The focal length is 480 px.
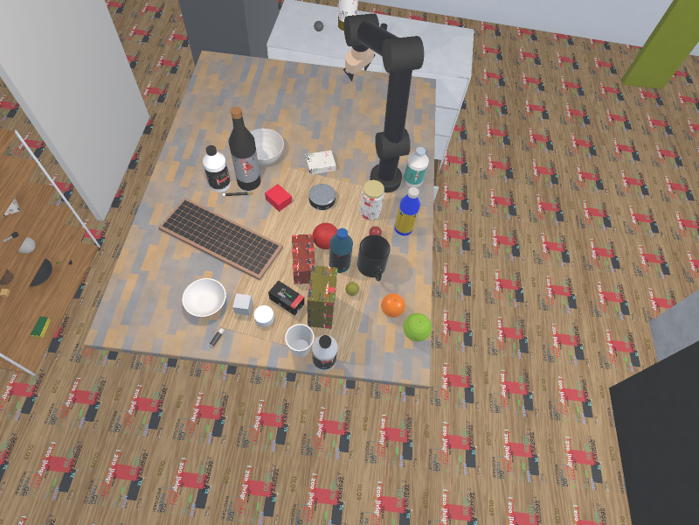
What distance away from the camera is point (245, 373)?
2070 mm

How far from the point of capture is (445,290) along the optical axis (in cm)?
233.3

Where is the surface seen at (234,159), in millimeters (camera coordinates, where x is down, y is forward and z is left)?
(-308, 1449, 344)

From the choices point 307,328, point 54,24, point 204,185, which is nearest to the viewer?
point 307,328

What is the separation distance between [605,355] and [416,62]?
168.9 centimetres

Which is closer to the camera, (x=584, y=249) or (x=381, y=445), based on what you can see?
(x=381, y=445)

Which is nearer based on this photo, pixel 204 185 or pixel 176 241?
pixel 176 241

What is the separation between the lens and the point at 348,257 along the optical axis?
1.370m

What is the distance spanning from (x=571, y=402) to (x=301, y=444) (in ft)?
3.847

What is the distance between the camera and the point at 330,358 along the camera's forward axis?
1.200 m

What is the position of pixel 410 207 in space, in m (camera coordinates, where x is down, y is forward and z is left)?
(-0.158, 1.395, -0.175)

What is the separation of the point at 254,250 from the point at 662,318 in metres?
1.908

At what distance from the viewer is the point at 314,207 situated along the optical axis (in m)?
1.535

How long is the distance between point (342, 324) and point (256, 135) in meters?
0.727

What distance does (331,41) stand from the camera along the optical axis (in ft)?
6.482

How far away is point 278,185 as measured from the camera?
60.39 inches

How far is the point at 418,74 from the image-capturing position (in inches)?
76.17
